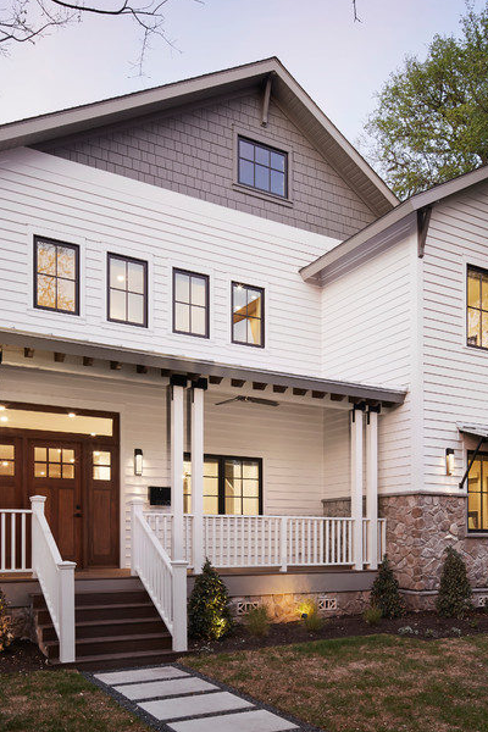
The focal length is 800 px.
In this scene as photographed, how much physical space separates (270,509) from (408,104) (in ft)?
39.6

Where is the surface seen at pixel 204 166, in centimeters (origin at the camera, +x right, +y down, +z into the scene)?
(-67, -336, 1323)

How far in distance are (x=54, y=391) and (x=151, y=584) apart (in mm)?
3414

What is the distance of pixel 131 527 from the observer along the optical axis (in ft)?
38.1

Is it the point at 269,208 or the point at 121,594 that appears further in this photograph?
the point at 269,208

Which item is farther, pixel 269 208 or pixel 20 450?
pixel 269 208

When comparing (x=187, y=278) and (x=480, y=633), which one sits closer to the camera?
(x=480, y=633)

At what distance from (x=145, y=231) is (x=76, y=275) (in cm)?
140

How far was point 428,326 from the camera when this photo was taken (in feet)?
40.8

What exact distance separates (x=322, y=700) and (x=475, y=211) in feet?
29.3

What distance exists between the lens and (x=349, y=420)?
543 inches

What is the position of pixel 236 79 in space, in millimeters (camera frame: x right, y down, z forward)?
(-138, -4853, 13237)

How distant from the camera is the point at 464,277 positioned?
1303 centimetres

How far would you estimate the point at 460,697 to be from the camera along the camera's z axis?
7.17 m

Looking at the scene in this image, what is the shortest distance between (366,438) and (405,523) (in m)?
1.54

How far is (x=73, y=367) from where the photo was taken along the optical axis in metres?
10.1

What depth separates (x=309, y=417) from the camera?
14.4 metres

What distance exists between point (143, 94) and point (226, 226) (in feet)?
8.28

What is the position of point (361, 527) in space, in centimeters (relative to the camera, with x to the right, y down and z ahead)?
(178, 242, 1216)

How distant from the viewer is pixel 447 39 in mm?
19321

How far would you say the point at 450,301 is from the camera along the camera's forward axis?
12763 millimetres
